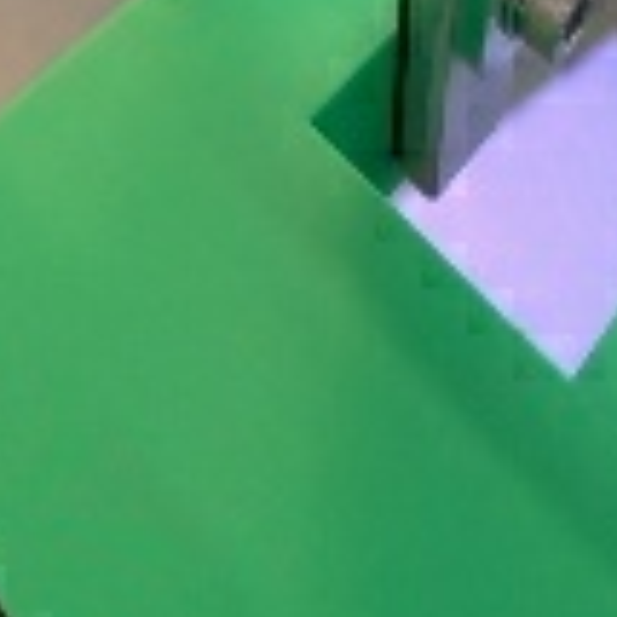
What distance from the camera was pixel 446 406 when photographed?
0.098m

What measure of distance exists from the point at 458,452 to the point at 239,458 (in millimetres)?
23

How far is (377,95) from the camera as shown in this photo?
12.5cm

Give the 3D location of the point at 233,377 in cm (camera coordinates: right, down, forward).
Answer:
(-0.8, 0.6, 10.1)

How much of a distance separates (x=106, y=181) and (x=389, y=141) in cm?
4.3

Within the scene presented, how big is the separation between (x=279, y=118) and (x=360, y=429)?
0.034m

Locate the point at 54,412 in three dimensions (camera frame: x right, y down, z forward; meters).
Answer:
(-0.028, 0.008, 0.099)

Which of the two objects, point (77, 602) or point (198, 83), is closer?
point (77, 602)

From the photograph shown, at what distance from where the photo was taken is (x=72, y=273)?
0.106 m

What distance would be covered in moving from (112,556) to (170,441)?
11 mm

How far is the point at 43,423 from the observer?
99 mm

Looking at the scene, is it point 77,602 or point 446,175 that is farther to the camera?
point 446,175

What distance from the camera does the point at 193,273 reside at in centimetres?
10.6

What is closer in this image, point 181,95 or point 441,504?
point 441,504

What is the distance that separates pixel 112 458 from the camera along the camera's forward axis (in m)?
0.097

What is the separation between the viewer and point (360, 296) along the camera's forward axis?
10.4 centimetres

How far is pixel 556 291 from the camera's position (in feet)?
0.953

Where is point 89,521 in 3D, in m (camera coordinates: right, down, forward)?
(-0.023, 0.017, 0.094)

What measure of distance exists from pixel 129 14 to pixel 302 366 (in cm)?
4.8

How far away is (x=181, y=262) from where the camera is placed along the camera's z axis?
0.107 metres

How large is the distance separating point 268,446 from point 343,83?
0.040 meters
